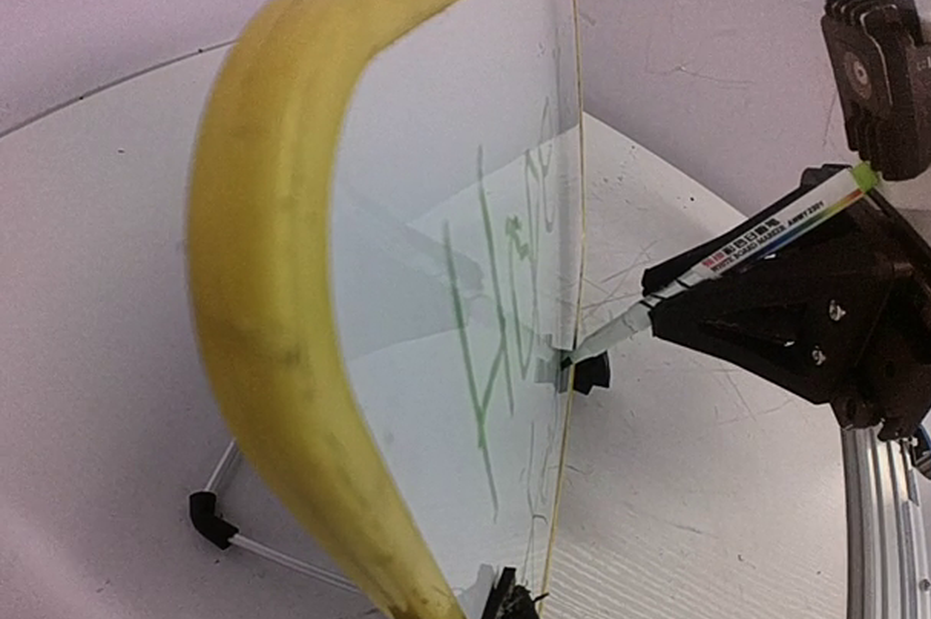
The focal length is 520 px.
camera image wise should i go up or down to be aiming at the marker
Shift up, then it points at the marker.
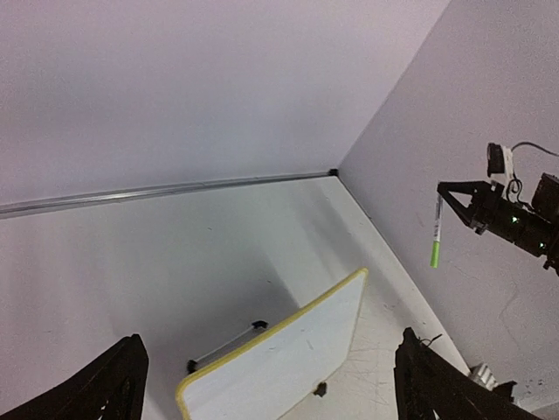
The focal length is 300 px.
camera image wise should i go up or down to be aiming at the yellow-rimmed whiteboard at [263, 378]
Shift down, then it points at the yellow-rimmed whiteboard.
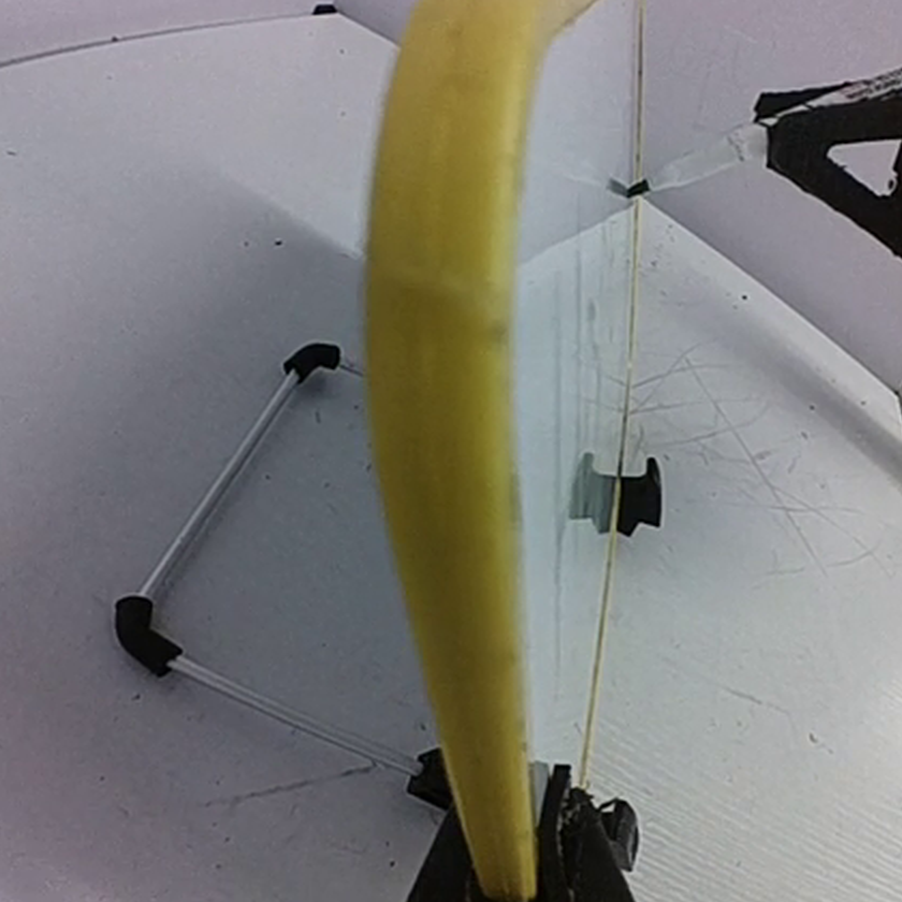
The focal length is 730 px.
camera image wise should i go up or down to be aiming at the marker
Shift up, then it points at the marker.
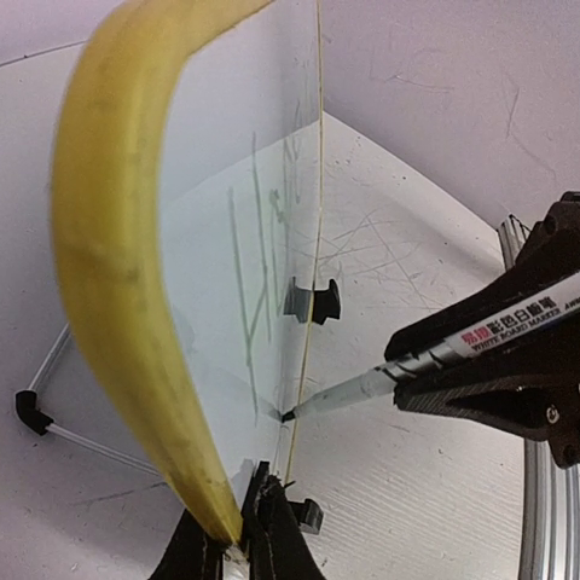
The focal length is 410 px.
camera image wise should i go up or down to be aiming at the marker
Shift up, then it points at the marker.
